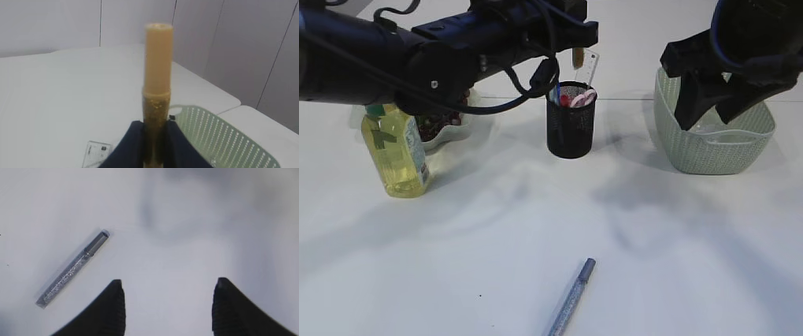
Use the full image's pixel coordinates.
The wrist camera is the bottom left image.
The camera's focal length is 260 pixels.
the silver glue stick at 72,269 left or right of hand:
left
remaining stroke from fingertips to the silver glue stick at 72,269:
18.9 centimetres
